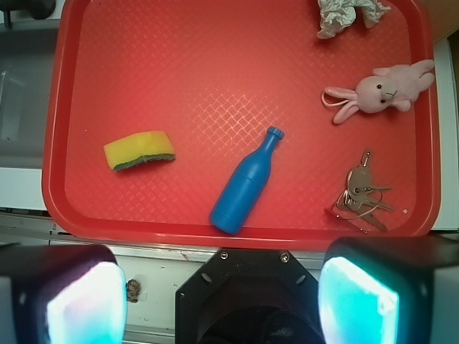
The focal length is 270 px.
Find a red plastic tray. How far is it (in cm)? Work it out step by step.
Location: (207, 55)
Edges: (51, 100), (437, 113)
Size in the image = sqrt((437 - 51)^2 + (113 - 100)^2) = 386 px
Physical size: about 41.1 cm
Depth = focal length * physical size / size in the image = 270 * 41.1 / 386 = 28.7 cm
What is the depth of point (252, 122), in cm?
28.8
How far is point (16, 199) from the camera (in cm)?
30.4
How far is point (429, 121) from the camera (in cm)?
26.4
